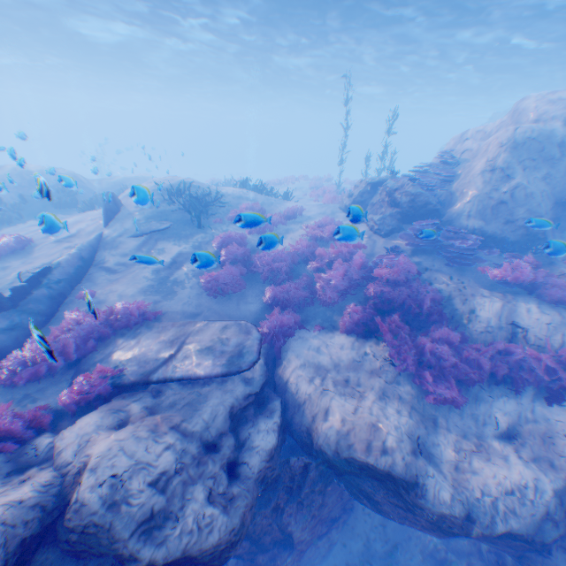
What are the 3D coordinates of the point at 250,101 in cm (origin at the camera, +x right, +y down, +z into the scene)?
(-572, -3221, 5016)

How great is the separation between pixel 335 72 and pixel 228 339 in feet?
111

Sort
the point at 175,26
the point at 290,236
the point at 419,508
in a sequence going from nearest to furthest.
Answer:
the point at 419,508 → the point at 290,236 → the point at 175,26

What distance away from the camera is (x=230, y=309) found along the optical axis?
30.9 feet

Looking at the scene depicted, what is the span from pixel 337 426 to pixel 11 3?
31364 mm

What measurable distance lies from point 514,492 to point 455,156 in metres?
13.9

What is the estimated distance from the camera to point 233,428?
6.23 metres

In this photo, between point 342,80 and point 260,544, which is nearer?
point 260,544

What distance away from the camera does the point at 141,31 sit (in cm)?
2198

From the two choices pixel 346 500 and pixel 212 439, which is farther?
pixel 346 500

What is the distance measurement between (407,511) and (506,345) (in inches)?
196

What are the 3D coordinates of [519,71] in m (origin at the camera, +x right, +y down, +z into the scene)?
(21.55, -19.30, 25.78)

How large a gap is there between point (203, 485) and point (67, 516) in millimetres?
1925

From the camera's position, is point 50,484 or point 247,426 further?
point 247,426

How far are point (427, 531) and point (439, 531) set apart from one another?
1.39ft

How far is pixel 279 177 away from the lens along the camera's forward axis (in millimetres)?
53750

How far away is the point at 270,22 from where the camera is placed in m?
19.1

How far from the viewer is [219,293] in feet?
31.5

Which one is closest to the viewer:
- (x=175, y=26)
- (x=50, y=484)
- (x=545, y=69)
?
(x=50, y=484)

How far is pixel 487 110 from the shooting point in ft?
147

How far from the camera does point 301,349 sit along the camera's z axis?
8.40 metres

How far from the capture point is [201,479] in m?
4.98

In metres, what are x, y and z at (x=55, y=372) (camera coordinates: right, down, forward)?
(-5.21, 2.06, 6.48)
